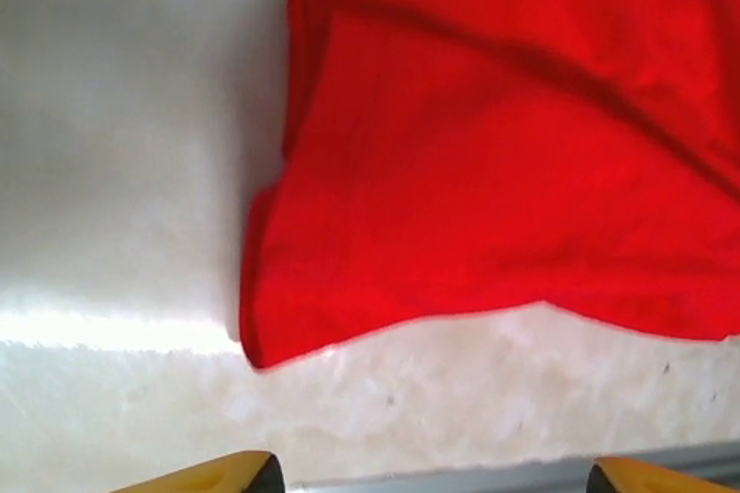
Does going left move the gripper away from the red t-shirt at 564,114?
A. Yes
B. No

A

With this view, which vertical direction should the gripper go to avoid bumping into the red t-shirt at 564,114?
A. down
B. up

A

